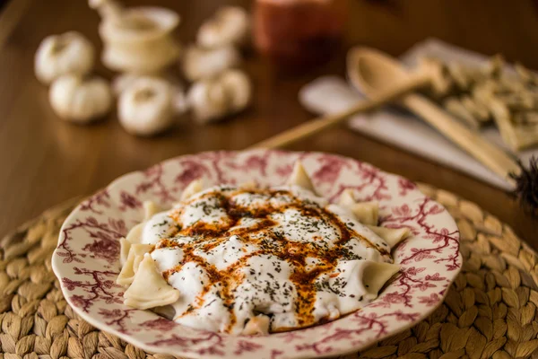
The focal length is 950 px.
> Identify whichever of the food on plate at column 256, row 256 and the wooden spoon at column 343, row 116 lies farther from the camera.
wooden spoon
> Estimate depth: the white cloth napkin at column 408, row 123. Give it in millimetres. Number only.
895
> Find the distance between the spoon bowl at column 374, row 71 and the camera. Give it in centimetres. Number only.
94.4
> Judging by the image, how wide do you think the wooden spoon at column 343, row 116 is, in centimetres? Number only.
4.9
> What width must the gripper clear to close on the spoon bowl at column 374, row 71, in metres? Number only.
0.062
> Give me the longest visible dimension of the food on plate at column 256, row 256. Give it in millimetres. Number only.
189
